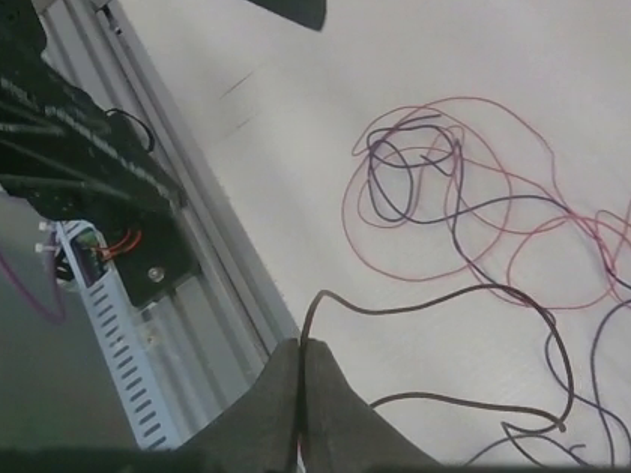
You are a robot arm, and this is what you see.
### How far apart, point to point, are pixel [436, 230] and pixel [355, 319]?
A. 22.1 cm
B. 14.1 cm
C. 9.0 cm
C

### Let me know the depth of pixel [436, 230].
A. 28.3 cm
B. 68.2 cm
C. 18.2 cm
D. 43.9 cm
D

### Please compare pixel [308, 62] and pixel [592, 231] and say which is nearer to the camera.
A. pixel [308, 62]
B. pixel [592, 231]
B

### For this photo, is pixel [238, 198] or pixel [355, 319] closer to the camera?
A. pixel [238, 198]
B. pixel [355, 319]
B

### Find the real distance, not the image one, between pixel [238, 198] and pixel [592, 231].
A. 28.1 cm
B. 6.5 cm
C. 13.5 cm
A

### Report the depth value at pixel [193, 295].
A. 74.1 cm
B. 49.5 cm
B

